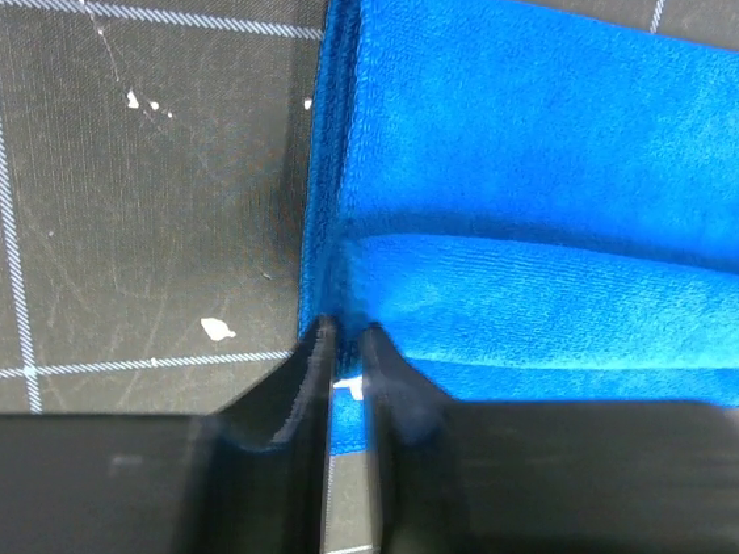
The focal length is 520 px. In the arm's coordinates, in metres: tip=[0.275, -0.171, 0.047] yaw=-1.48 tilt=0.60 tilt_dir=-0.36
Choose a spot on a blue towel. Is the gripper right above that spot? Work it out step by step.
Blue towel: at (542, 184)
Going straight down, the gripper lands at: (346, 334)
Offset right in the image ≈ 0.078 m
Offset up in the image ≈ 0.036 m
Image right, in the arm's axes = (cos(yaw), sin(yaw)) = (cos(-1.48), sin(-1.48)) = (0.091, -0.996)
Image up, in the arm's axes = (-sin(yaw), cos(yaw)) = (0.996, 0.091)
Move = offset right × image right + offset up × image up = 0.078 × (0.091, -0.996) + 0.036 × (0.996, 0.091) = (0.043, -0.074) m
Goal = tip + move = (0.275, -0.171) + (0.043, -0.074) = (0.318, -0.245) m
Distance to move = √(0.043² + (-0.074)²) = 0.086 m
Lined up (within 0.02 m)? 0.086 ≥ 0.02, so no
